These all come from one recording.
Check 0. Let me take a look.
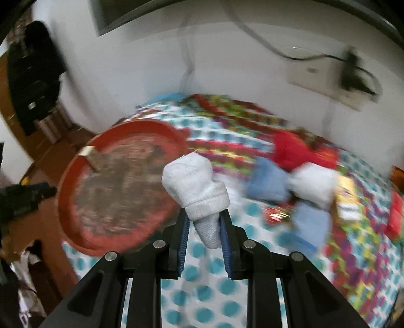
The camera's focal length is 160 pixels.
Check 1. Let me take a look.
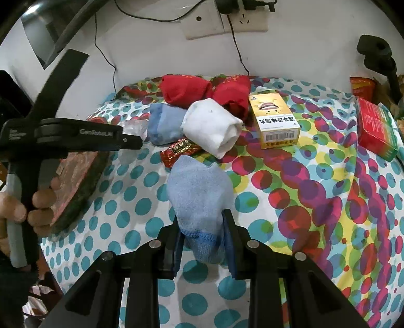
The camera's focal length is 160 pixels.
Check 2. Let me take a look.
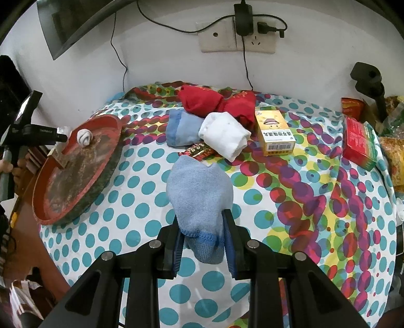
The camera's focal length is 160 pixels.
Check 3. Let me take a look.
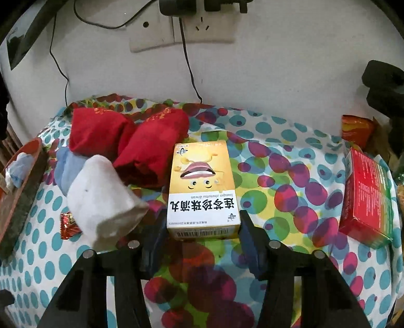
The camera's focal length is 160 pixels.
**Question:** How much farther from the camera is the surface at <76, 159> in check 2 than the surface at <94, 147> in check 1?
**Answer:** 215 millimetres.

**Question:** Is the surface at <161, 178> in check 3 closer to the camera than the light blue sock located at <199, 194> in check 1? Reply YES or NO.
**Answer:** NO.

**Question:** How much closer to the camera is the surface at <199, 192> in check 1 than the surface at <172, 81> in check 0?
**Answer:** 335 millimetres.

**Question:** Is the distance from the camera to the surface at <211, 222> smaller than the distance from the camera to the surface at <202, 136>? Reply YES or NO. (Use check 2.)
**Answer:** YES.

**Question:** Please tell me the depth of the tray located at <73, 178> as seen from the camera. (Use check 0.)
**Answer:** About 313 millimetres.

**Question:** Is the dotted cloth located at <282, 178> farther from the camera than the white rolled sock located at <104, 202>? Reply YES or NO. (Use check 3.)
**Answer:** YES.

